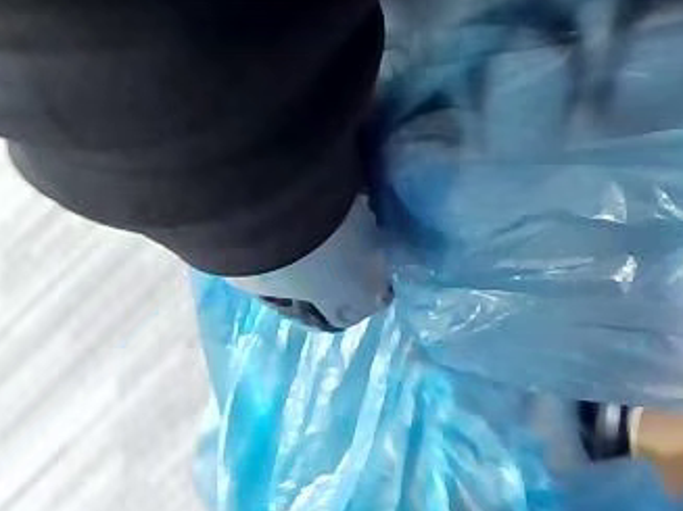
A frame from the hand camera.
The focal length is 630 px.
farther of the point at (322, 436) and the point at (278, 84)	the point at (322, 436)
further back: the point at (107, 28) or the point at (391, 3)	the point at (391, 3)
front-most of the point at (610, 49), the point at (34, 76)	the point at (34, 76)
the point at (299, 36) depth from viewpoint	0.09 meters
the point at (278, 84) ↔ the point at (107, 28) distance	0.02 meters
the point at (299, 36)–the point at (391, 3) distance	0.04 meters
